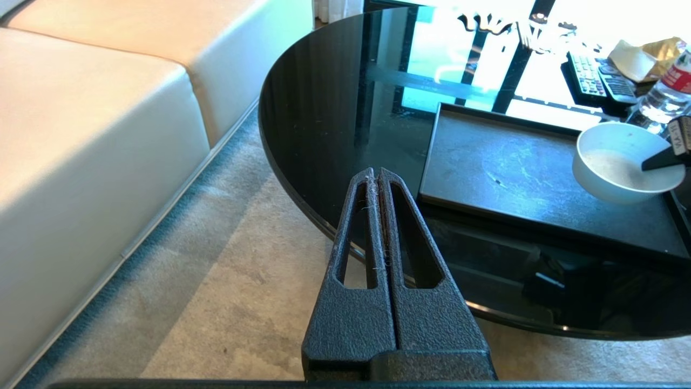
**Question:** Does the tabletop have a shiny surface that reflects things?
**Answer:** Yes, it does.

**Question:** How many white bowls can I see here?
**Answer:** Just one.

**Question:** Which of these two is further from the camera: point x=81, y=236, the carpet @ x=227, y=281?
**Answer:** The carpet @ x=227, y=281 is the more distant one.

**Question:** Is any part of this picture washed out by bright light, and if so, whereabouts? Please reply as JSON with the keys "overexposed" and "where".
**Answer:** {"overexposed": true, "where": "top right, in the reflections on the glossy tabletop"}

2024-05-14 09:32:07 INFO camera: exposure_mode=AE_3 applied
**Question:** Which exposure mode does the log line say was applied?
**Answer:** The log says exposure mode AE_3 was applied.

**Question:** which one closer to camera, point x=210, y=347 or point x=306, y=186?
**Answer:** Point x=306, y=186 is closer.

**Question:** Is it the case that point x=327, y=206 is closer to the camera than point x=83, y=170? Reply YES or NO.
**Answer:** YES

